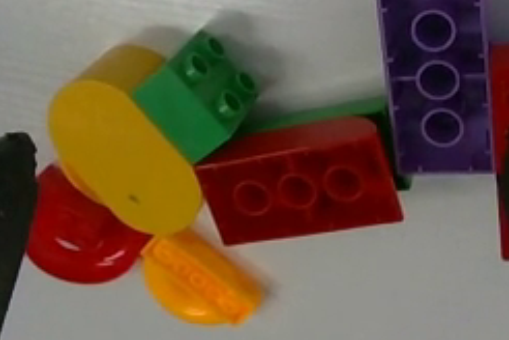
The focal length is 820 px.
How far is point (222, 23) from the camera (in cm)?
28.3
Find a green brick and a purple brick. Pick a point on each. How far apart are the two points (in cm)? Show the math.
Green brick: at (201, 94), depth ≈ 26.2 cm
Purple brick: at (431, 21), depth ≈ 24.5 cm
Difference in the image plane ≈ 7.4 cm
Depth difference = 26.2 - 24.5 = 1.7 cm
Total distance = sqrt(difference in the image plane^2 + depth difference^2) = sqrt(7.4^2 + 1.7^2) = 7.6 cm
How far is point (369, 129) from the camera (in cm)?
25.3
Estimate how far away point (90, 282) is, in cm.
32.5
